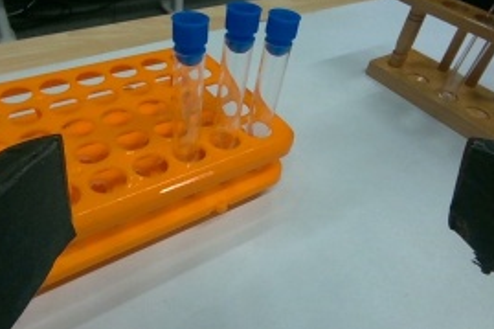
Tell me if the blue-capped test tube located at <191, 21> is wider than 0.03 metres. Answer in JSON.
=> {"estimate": false}
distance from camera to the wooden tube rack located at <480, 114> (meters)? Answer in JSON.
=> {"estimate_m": 0.334}
